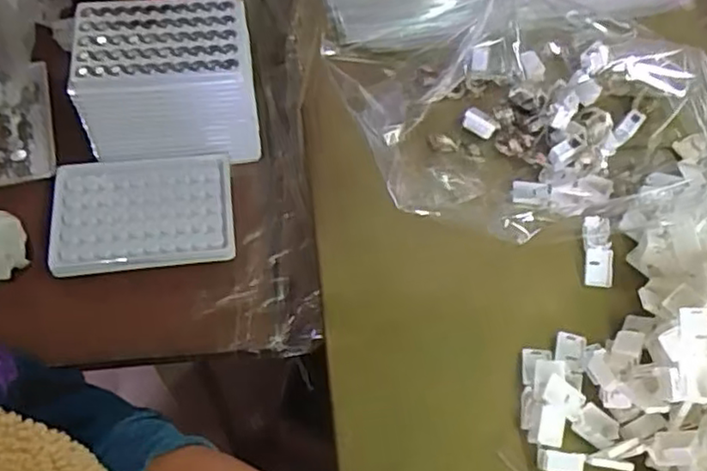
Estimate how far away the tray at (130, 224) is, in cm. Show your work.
Edges: (49, 227), (233, 215)
Actual size: about 14.0 cm
Size in the image = sqrt((233 - 49)^2 + (227 - 215)^2) = 184 px
Focal length: about 660 px
Distance from the camera = focal length * actual size / size in the image = 660 * 14.0 / 184 = 50.2 cm
